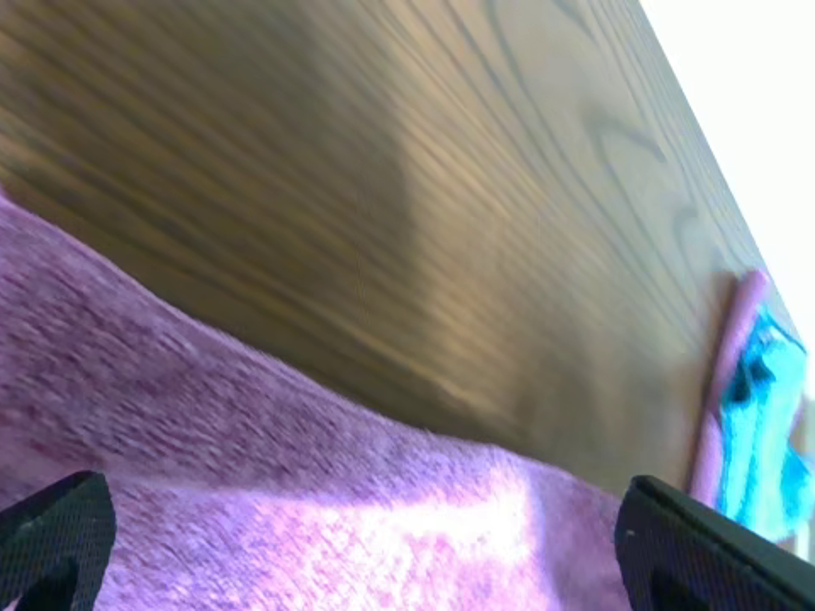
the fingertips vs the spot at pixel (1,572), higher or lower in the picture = Higher.
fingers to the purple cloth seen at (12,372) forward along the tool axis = 1.9 centimetres.
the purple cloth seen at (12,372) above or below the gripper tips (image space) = Above.
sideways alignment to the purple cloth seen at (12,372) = 6.6 centimetres to the left.
